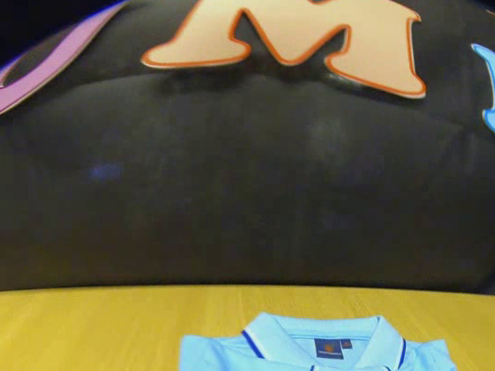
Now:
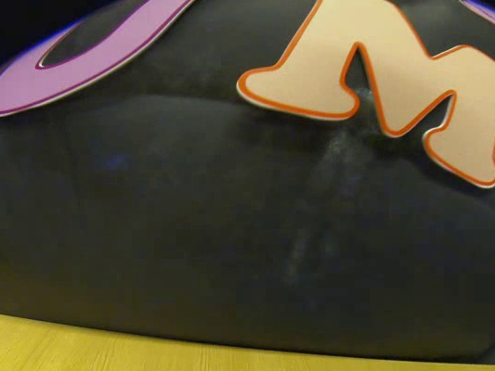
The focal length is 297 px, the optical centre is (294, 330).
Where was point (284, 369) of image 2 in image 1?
[244, 299]
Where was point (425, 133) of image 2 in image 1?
[325, 58]
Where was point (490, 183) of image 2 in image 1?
[418, 93]
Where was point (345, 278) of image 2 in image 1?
[284, 197]
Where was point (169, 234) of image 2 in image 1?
[115, 182]
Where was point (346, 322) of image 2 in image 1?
[302, 245]
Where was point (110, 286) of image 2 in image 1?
[76, 239]
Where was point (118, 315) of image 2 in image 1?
[87, 267]
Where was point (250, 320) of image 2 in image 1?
[202, 253]
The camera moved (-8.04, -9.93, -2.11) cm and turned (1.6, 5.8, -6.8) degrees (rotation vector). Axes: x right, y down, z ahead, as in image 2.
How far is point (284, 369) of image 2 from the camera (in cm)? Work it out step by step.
Match in image 1: (244, 299)
Lens distortion: too large to triangulate
Estimated depth ~ 37.6 cm
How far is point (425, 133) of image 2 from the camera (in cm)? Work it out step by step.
Match in image 1: (325, 58)
Lens distortion: too large to triangulate
Estimated depth ~ 22.2 cm
